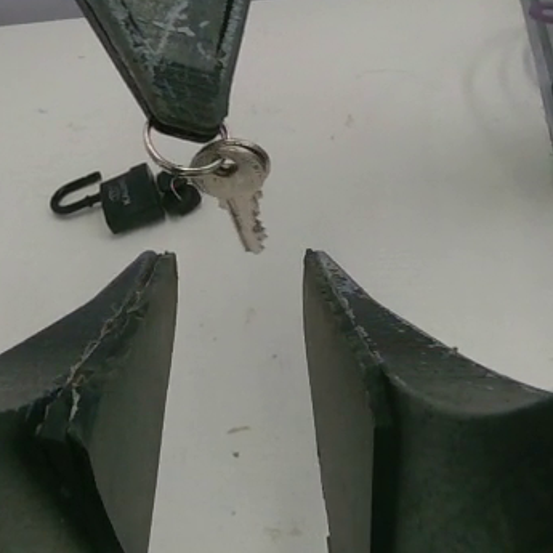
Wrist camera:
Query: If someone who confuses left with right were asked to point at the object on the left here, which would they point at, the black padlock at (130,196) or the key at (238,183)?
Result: the key
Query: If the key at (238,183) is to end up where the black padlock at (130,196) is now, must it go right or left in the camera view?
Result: left
